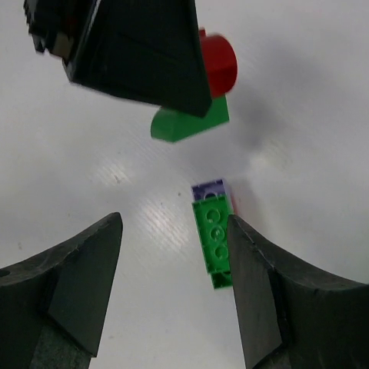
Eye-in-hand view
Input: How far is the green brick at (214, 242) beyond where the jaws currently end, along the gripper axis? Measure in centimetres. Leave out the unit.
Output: 4.6
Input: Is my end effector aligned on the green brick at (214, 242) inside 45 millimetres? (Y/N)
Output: N.
